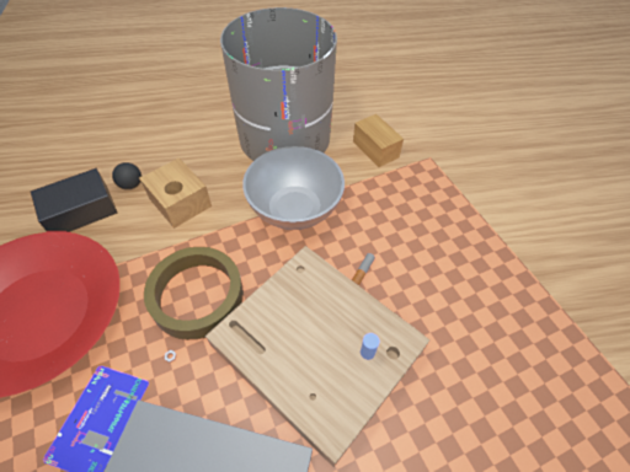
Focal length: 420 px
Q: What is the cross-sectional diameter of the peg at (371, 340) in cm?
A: 1.4
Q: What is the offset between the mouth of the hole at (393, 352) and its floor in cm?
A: 1.2
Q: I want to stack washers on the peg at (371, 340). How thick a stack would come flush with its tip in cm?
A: 2.9
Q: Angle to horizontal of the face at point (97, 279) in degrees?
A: 27
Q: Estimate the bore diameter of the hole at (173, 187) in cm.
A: 2.2
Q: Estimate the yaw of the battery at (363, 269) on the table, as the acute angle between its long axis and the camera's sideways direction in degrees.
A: 60
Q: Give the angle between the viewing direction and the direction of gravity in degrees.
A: 36
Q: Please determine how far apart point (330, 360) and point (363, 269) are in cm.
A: 11.4
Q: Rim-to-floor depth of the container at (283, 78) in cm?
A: 14.4
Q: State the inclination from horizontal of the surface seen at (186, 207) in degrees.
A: 90
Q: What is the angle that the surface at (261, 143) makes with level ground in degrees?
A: 89
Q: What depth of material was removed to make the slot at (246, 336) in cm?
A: 1.4
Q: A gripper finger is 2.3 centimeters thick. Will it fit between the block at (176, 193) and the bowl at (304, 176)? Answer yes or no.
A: yes
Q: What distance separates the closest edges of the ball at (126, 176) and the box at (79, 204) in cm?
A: 1.0
